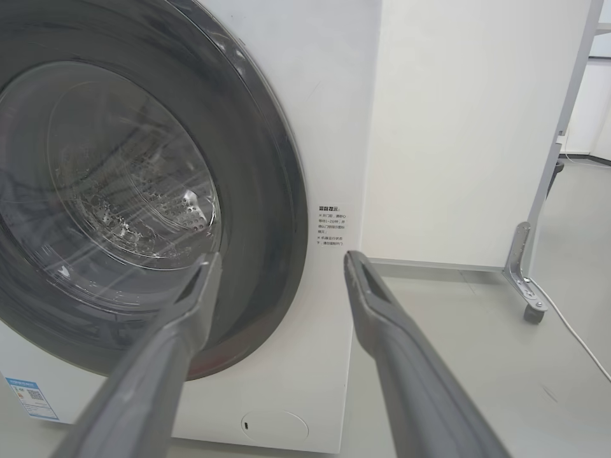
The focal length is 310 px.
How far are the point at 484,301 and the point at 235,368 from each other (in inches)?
34.81

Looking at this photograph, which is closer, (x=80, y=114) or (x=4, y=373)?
(x=80, y=114)

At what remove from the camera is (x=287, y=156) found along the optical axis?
0.294 metres

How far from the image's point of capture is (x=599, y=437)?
57.1cm

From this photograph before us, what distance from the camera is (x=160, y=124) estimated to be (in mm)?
352

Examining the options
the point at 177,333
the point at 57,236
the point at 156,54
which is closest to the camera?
the point at 177,333

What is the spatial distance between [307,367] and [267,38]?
0.413 meters

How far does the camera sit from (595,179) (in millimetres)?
2448

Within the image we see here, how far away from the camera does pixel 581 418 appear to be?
61.1cm

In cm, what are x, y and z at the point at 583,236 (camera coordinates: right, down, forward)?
(128.7, 3.3, 144.4)

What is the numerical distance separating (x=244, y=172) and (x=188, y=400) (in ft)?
1.355

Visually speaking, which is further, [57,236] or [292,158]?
[57,236]

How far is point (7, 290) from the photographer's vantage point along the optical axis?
1.289 feet

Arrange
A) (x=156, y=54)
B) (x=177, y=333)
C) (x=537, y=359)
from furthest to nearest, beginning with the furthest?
1. (x=537, y=359)
2. (x=156, y=54)
3. (x=177, y=333)

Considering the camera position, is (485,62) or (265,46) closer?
(265,46)

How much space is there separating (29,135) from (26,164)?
3.9 cm

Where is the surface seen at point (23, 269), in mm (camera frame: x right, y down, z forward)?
(-386, 54, 396)

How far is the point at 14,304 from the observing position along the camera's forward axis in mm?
398

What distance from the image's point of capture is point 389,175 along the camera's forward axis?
0.955 metres

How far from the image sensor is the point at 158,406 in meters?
0.060

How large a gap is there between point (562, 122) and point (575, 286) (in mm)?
585

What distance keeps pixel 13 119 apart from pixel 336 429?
63.0 cm

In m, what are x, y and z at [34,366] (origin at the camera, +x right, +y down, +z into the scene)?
(-0.466, 0.235, 0.482)
